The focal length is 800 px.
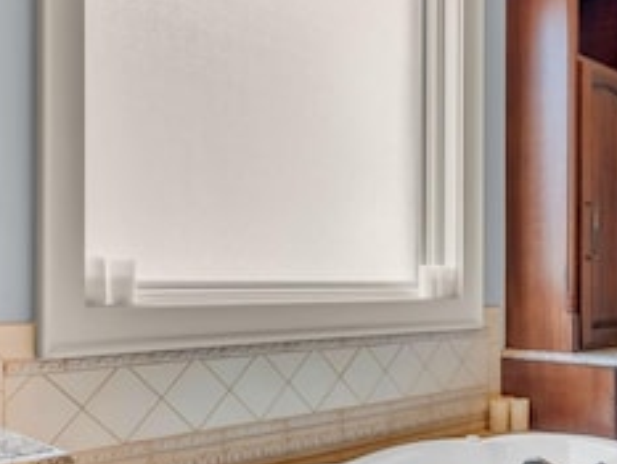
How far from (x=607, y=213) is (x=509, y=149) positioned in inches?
19.5

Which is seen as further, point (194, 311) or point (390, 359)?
point (390, 359)

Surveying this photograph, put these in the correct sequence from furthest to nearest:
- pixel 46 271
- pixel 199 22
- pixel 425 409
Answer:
pixel 425 409, pixel 199 22, pixel 46 271

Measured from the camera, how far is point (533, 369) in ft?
9.87

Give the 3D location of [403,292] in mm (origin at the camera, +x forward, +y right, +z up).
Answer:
(2811, 346, -218)

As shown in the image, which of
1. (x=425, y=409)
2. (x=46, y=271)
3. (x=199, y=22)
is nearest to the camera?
(x=46, y=271)

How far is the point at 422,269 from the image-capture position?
2898 millimetres

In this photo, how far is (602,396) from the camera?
9.11ft

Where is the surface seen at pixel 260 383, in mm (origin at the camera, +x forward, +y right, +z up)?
(2355, -129, -443)

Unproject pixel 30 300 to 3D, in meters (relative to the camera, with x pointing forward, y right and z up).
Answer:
(1.95, -0.63, -0.16)

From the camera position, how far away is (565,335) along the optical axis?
2.95 meters

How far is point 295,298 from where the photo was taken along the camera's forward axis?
2.46m

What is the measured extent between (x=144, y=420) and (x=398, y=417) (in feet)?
3.14

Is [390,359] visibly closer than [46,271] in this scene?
No

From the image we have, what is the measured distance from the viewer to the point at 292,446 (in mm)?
2418

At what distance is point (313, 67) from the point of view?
2632mm

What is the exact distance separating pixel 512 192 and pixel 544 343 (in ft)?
2.04

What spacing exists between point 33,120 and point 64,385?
2.04 feet

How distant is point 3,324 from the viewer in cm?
191

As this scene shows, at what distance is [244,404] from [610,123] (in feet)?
6.36

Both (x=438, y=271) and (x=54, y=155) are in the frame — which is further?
(x=438, y=271)

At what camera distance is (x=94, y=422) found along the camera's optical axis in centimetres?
201

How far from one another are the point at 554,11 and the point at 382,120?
2.86ft
